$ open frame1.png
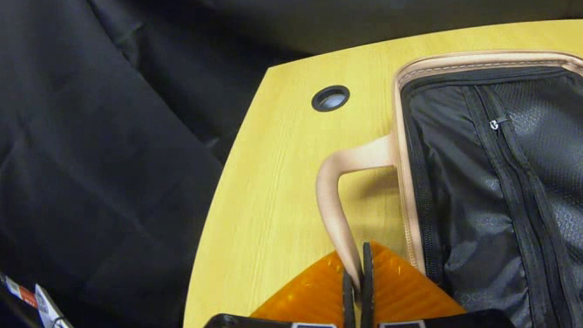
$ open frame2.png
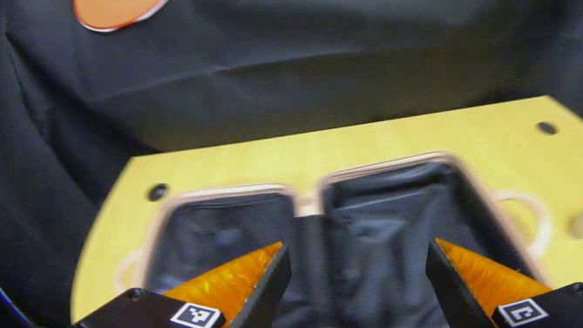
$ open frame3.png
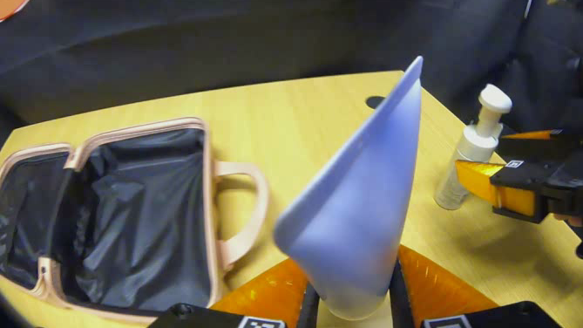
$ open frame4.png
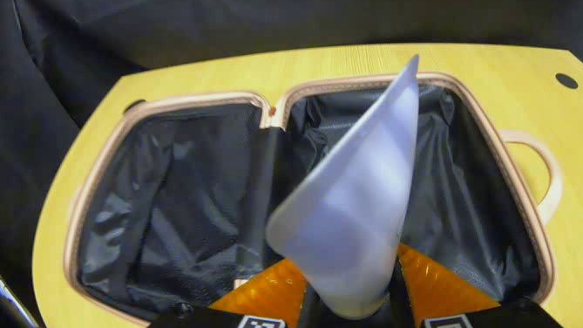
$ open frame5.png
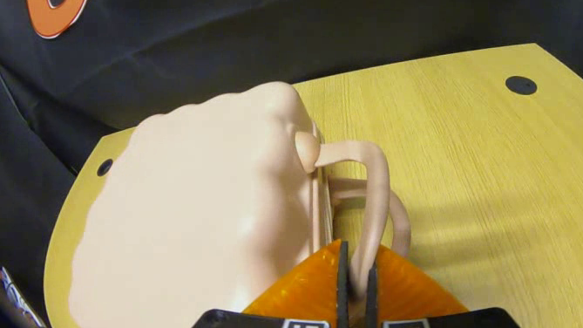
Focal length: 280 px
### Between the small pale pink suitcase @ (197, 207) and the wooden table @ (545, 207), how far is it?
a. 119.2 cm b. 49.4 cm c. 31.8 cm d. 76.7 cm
c. 31.8 cm

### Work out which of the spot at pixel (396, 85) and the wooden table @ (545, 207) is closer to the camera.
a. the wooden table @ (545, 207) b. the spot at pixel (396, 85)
a. the wooden table @ (545, 207)

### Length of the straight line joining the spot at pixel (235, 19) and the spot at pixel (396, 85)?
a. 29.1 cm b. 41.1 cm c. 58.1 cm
a. 29.1 cm

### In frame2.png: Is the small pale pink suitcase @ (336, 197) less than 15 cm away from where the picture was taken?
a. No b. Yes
a. No

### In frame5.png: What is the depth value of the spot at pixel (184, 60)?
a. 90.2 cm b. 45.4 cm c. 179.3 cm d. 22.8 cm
b. 45.4 cm

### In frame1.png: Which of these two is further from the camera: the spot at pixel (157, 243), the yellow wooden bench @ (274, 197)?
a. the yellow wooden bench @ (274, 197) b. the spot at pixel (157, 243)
b. the spot at pixel (157, 243)

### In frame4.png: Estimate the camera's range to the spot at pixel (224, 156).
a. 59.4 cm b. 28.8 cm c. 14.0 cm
b. 28.8 cm

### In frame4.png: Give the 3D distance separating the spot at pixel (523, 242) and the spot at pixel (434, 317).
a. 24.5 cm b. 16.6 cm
b. 16.6 cm

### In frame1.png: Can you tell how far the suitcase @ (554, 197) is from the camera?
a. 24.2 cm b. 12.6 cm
b. 12.6 cm

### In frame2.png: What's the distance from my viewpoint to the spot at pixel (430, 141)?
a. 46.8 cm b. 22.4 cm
a. 46.8 cm

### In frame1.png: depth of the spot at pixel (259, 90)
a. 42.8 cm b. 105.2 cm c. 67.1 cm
a. 42.8 cm

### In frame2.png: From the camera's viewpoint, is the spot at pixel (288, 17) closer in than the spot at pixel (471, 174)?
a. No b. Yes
a. No

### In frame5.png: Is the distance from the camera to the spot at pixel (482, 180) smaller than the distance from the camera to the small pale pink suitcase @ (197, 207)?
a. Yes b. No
b. No

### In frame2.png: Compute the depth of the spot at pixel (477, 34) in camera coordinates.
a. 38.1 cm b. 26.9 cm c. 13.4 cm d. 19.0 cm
a. 38.1 cm

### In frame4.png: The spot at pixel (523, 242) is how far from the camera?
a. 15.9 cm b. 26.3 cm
a. 15.9 cm

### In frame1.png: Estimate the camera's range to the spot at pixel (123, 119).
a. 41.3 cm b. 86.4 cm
a. 41.3 cm

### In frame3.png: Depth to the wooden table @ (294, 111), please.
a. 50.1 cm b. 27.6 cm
a. 50.1 cm

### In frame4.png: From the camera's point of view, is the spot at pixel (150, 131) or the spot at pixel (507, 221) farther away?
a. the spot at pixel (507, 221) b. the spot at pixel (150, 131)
b. the spot at pixel (150, 131)

